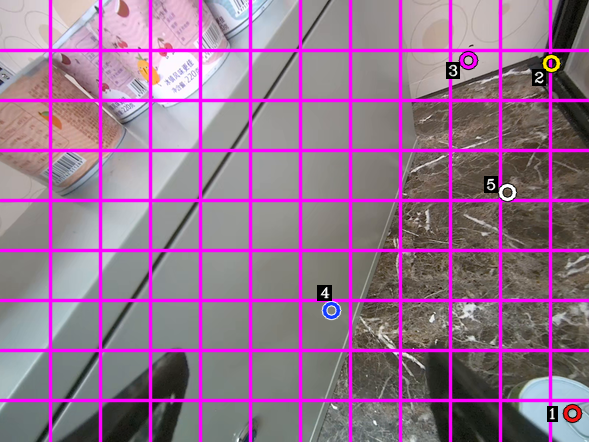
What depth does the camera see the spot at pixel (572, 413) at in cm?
20.7 centimetres.

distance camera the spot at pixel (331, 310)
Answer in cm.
31.6 centimetres.

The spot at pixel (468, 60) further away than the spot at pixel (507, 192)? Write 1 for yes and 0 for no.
1

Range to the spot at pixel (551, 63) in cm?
47.4 centimetres.

